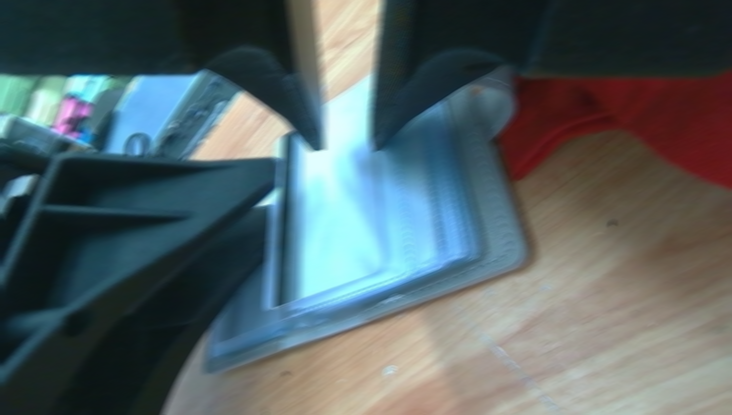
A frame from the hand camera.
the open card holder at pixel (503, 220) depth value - 11.2 cm
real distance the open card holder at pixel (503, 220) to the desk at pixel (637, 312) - 3.7 cm
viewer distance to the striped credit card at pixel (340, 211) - 15.1 cm
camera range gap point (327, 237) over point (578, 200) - 4.7 cm
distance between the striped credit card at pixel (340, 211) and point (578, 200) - 8.0 cm
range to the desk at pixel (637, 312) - 8.6 cm
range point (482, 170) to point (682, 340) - 6.1 cm
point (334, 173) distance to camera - 16.1 cm
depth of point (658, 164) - 9.3 cm
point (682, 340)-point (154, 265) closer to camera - point (682, 340)
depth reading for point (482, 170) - 12.1 cm
